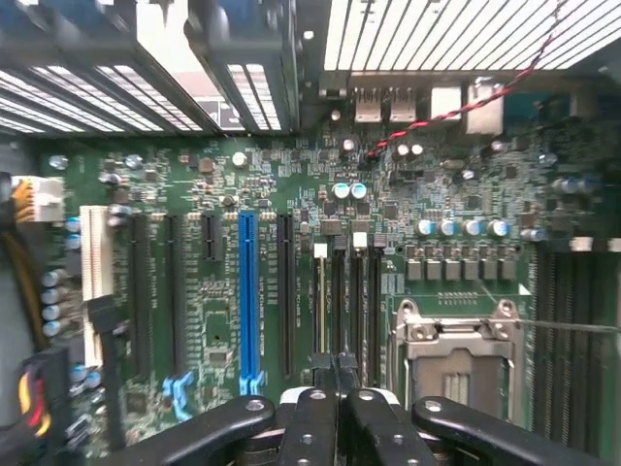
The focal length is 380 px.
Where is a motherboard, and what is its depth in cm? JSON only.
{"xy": [248, 256], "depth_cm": 20.7}
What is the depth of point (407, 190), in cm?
21.3
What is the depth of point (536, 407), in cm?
21.8
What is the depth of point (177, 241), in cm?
20.6
